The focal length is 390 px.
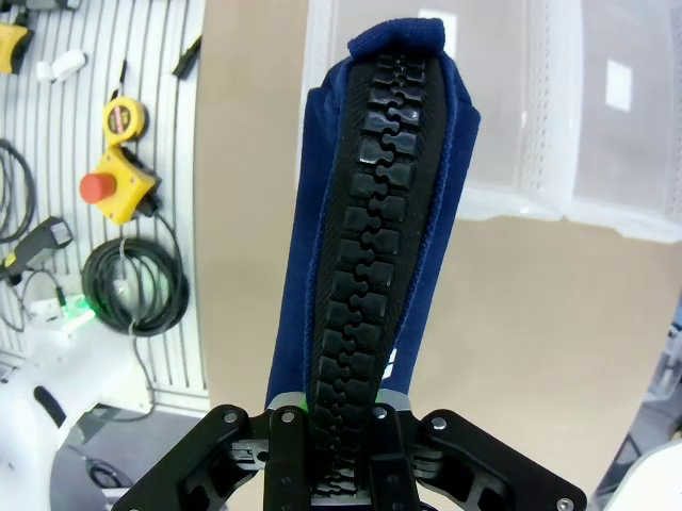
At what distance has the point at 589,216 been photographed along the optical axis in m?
0.278

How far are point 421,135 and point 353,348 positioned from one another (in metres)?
0.054

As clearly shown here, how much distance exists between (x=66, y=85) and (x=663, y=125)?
803 mm

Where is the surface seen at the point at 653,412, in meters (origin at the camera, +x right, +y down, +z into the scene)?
(1.590, 0.762, 1.396)

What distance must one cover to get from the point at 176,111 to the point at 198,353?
0.352 m

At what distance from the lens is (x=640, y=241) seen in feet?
1.151

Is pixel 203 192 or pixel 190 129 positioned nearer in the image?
pixel 203 192

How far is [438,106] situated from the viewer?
0.291 feet

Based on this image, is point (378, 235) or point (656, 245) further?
point (656, 245)

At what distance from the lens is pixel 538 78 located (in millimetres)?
289

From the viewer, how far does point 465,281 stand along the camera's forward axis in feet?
1.213

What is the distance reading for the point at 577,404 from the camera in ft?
1.351

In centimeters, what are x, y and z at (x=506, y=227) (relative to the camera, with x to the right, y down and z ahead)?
(16.1, -3.5, 35.3)

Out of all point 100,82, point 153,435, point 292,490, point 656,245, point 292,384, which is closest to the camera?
point 292,490

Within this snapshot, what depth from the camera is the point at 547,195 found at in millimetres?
289

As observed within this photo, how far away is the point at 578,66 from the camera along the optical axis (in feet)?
0.779

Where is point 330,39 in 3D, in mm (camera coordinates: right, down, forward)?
(-9, -198, 305)

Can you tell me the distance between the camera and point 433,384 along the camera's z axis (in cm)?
40.4

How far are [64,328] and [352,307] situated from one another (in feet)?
1.748

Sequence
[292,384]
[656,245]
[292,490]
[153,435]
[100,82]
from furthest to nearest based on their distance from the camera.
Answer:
1. [153,435]
2. [100,82]
3. [656,245]
4. [292,384]
5. [292,490]

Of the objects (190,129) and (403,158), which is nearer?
(403,158)

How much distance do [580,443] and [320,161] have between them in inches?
21.35

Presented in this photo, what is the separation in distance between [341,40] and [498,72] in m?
0.147
